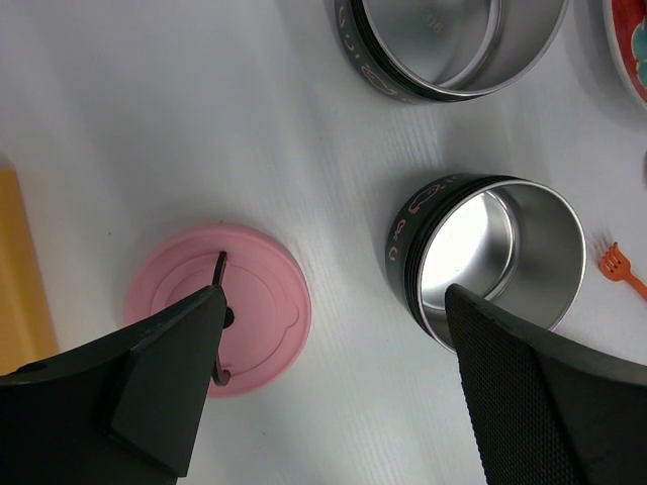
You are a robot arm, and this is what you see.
Q1. In the approach direction, what's the distance between the fingertips and the pink lid @ (x=264, y=282)? No need to be exact. Write numbers in words.
A1. seven centimetres

Q2. Tell me if the orange bar @ (x=27, y=341) is further right than the fingers. Write 1 for yes and 0 for no.
A2. 0

Q3. Is it a move to the right to line the TCP up with the pink lid @ (x=264, y=282)? Write 1 for yes and 0 for no.
A3. 0

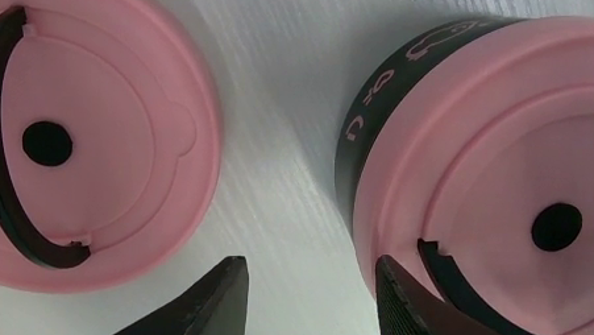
Q4. In the approach direction, what's the distance between the fingertips and the pink lid @ (x=556, y=112)? No need to be exact. Write numbers in words.
A4. three centimetres

Q5. Tell me if the pink lid @ (x=556, y=112) is further right than the fingers. Write 1 for yes and 0 for no.
A5. 1

